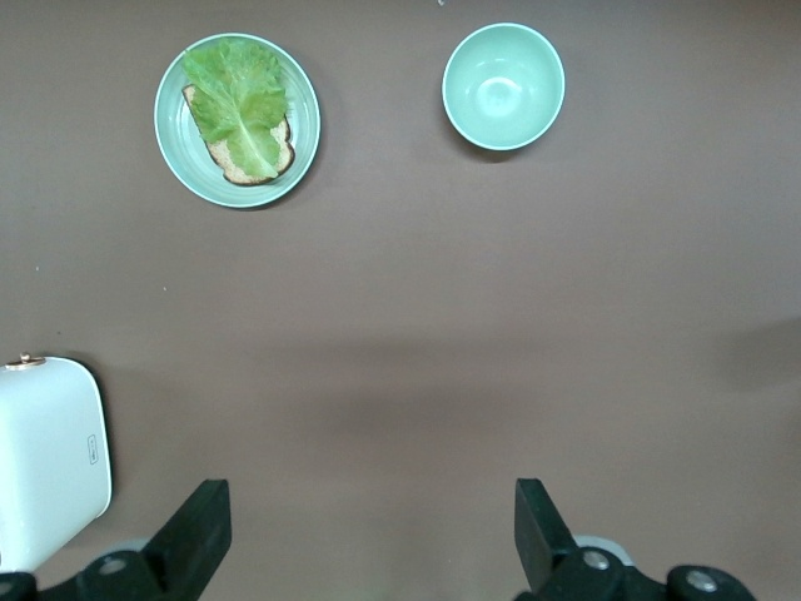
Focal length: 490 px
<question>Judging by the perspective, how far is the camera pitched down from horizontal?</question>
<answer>82 degrees</answer>
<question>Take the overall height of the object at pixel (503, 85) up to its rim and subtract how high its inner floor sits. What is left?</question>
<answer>1.4 inches</answer>
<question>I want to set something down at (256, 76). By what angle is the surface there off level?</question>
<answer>19 degrees</answer>
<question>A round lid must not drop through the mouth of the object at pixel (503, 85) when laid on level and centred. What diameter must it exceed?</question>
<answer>5.0 inches</answer>
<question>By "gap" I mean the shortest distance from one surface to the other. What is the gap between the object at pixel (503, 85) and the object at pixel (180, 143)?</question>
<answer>5.7 inches</answer>
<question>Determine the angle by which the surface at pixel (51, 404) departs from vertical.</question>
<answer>4 degrees</answer>
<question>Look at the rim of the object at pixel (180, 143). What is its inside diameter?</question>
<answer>7.4 inches</answer>
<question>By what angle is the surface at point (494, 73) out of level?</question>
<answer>13 degrees</answer>
